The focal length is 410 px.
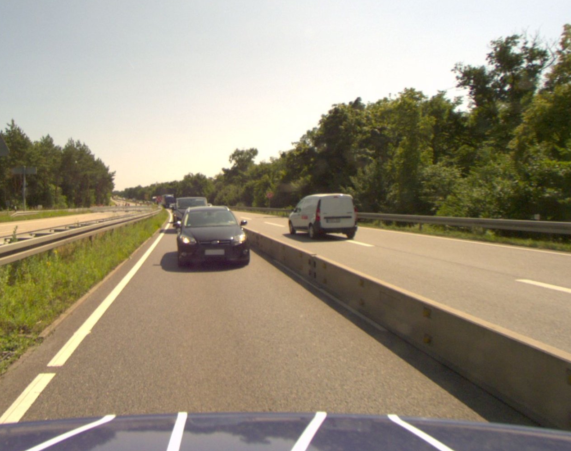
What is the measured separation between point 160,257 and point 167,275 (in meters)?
3.37

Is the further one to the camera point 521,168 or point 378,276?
point 521,168

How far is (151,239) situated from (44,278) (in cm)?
1193

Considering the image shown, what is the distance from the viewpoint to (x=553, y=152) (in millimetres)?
18840

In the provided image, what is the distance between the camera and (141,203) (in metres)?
65.1

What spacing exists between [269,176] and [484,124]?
43.7m

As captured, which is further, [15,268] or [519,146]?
[519,146]

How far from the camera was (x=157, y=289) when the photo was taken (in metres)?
7.89

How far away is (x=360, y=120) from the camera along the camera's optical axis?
132 ft

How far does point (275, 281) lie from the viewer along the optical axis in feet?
29.0

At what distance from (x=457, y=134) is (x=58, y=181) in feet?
212

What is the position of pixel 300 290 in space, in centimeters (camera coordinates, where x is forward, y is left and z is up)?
(802, -16, -120)

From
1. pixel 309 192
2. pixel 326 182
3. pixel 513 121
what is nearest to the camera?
pixel 513 121

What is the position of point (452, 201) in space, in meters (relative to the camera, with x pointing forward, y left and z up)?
(24.97, -8.38, 1.34)

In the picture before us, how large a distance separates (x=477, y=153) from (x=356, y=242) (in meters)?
27.3

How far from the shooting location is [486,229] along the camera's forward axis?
1653 centimetres

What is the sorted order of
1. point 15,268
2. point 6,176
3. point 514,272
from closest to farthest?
1. point 15,268
2. point 514,272
3. point 6,176

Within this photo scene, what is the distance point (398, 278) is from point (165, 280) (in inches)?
193

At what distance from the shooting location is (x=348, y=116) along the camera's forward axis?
141ft

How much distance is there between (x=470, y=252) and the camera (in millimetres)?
13994

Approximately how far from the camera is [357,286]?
6.01 metres

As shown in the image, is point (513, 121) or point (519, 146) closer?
point (519, 146)

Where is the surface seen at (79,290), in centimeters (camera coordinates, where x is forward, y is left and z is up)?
(650, 357, -115)
